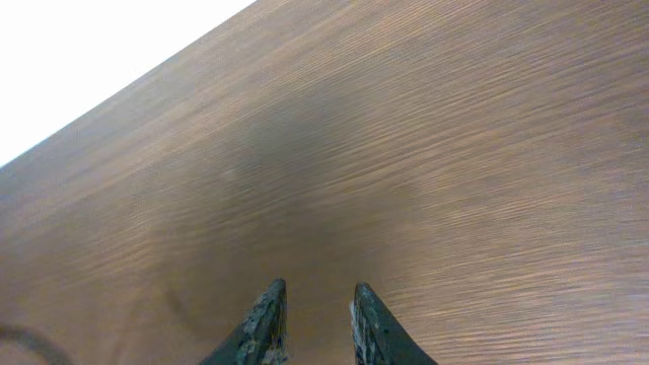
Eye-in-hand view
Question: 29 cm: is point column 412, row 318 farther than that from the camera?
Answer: no

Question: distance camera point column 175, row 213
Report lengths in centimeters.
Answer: approximately 29.9 cm

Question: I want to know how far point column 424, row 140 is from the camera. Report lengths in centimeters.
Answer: approximately 20.4 cm

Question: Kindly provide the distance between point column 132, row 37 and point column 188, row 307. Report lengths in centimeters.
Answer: approximately 31.0 cm

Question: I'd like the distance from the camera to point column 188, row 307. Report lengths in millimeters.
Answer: approximately 253 mm

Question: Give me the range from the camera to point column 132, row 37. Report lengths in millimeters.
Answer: approximately 373 mm

